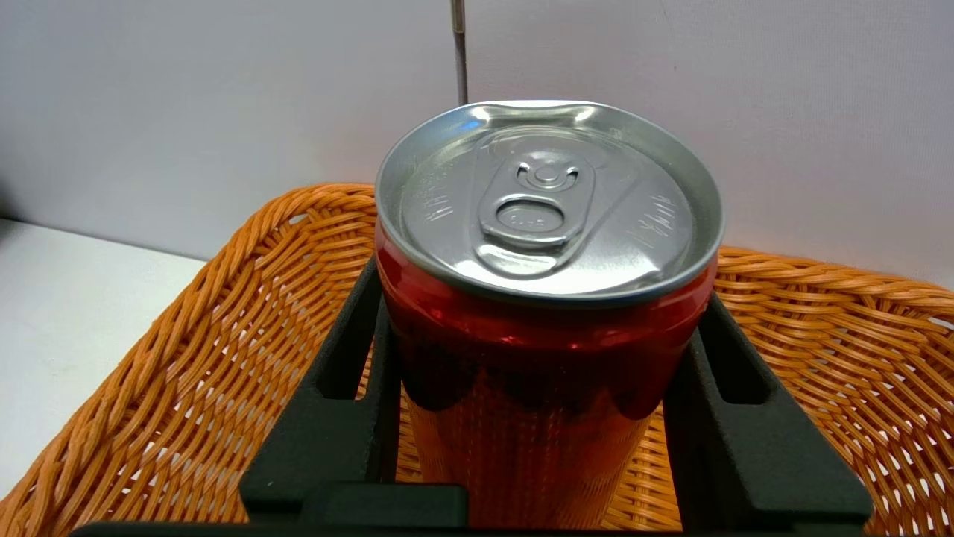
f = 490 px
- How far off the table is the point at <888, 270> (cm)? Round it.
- ~9 centimeters.
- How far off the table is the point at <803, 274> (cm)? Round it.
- ~9 centimeters.
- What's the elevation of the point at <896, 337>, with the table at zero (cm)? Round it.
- ~8 centimeters.
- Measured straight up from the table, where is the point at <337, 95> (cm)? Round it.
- ~13 centimeters.
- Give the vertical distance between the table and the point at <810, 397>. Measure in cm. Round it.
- ~4 centimeters.
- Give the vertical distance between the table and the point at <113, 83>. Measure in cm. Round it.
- ~13 centimeters.
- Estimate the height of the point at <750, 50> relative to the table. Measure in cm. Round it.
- ~17 centimeters.
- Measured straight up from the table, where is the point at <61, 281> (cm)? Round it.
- ~0 centimeters.
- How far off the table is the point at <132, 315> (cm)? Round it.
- ~0 centimeters.
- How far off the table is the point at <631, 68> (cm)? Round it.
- ~16 centimeters.
